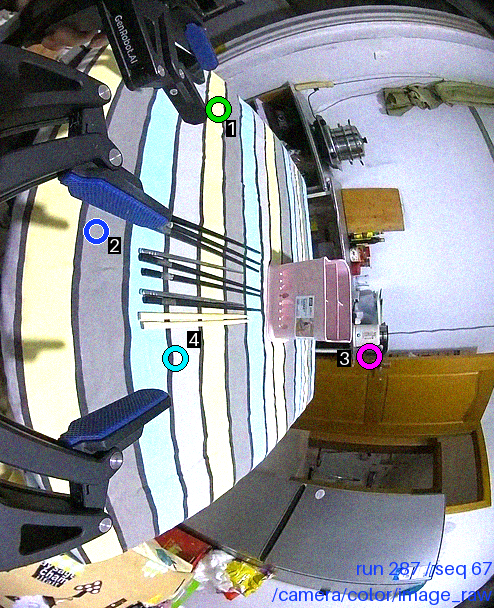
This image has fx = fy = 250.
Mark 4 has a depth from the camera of 25.5 centimetres.
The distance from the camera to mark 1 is 34.6 centimetres.
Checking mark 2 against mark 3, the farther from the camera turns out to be mark 3.
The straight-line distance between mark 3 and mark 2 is 175.9 centimetres.
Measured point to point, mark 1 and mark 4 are 41.9 centimetres apart.
